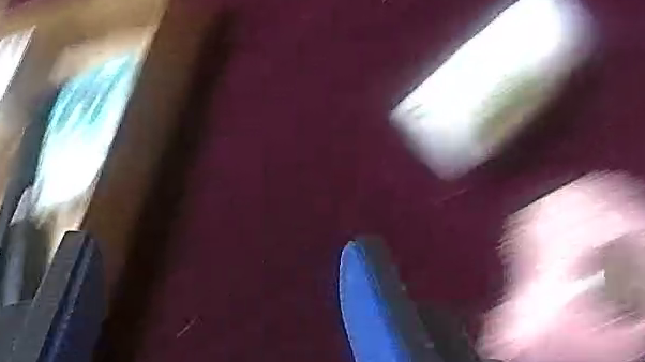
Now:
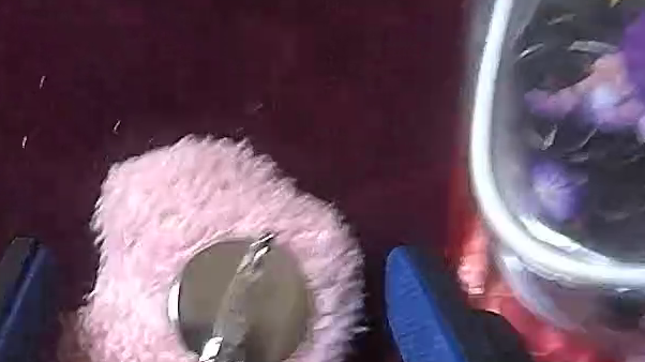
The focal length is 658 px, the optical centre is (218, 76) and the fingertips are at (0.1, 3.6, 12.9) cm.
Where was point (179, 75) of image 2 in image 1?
[552, 142]
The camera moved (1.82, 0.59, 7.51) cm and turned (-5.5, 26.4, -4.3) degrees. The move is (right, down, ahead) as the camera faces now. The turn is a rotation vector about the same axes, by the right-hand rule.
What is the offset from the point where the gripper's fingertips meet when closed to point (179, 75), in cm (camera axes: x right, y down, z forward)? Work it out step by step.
Same point in image 1: (552, 142)
Lens distortion: too large to triangulate
Depth by eye ≈ 15.9 cm
Right of the camera = (x - centre x) · depth / focal length = (179 - 218) · 15.9 / 658 = -0.9 cm
Down from the camera = (y - centre y) · depth / focal length = (75 - 76) · 15.9 / 658 = 0.0 cm
From the fingertips = (right, down, depth) - fingertips = (-0.9, 0.0, 15.9) - (0.1, 3.6, 12.9) = (-1.0, -3.6, 3.0) cm
Between the fingers? no
